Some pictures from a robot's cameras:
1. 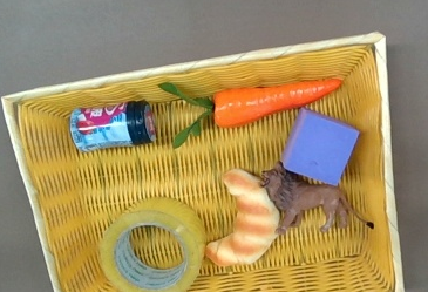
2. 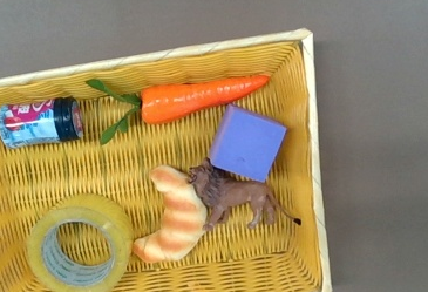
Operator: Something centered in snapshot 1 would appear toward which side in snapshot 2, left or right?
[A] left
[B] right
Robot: A
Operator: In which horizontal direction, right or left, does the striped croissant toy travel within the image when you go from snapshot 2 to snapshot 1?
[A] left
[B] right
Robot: B
